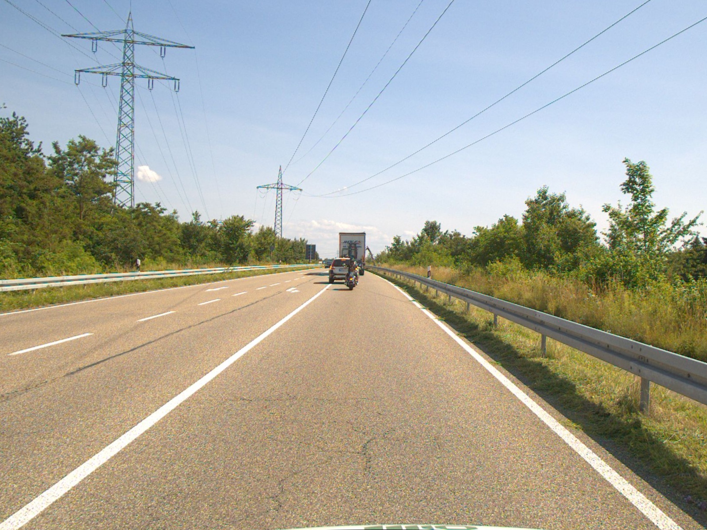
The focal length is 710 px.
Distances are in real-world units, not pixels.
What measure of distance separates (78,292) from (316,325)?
39.4ft

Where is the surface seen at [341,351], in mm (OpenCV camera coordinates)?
(-193, 1330, 11512)

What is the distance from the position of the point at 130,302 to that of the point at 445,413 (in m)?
18.3

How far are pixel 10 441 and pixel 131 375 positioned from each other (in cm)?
316

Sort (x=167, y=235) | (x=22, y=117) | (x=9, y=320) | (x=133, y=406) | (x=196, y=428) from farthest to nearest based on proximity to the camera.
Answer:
(x=167, y=235) > (x=22, y=117) > (x=9, y=320) > (x=133, y=406) > (x=196, y=428)

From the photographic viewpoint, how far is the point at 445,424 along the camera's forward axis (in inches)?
256

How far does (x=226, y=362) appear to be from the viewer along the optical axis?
10.2 m

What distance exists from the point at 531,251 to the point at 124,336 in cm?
3058

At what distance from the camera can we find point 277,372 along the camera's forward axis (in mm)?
9430

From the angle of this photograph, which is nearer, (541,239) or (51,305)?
(51,305)

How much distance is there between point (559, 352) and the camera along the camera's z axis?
10.6 meters

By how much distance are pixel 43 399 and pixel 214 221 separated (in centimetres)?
7112

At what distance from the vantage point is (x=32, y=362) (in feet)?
33.4

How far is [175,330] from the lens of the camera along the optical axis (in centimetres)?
1450

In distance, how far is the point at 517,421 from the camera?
6662 millimetres

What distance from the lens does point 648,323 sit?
15.0 m

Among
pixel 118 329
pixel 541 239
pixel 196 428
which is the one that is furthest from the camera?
pixel 541 239

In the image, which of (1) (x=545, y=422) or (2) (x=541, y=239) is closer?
(1) (x=545, y=422)

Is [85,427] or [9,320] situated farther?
[9,320]

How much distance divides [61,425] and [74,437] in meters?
0.49

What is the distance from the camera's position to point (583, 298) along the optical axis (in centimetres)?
2059

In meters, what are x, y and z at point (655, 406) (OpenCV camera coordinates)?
(2.88, 1.29, 6.70)

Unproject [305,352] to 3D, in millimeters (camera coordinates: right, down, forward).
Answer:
(-753, 1329, 11452)
